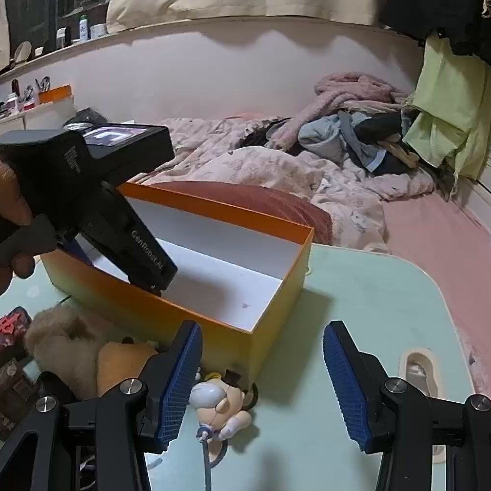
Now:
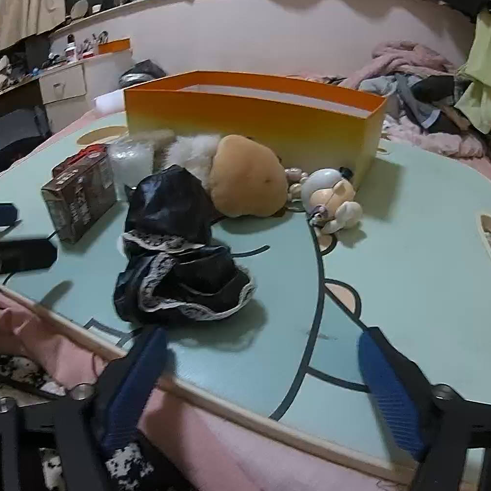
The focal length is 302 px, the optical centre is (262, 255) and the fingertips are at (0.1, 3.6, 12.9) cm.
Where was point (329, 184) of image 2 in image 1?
[211, 403]
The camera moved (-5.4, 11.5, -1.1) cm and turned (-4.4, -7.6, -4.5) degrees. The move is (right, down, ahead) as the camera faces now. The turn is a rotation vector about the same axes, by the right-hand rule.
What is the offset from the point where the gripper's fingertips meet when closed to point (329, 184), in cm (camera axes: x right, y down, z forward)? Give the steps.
In image 1: (211, 403)
Lens distortion: large, but it has little effect on this depth
With the camera's turn undone = (211, 403) rotated by (4.4, 7.6, 4.5) degrees = (243, 371)
Parallax in y = 371 - 184 = 187 px
Pixels from centre = 371 - 255 = 116 px
Depth = (focal length × move down - pixels from centre × move ahead) / parallax = (302 × 11.5 - 116 × (-1.1)) / 187 = (3473 - (-127.6)) / 187 = 3600.6 / 187 = 19.3 cm
Right of the camera ≈ 4.5 cm
Down from the camera ≈ -4.7 cm
Offset = (right, down, depth) - fingertips = (4.5, -4.7, 19.3) - (0.1, 3.6, 12.9) = (4.4, -8.3, 6.4) cm
If I closed now, would that point be between the fingertips? no
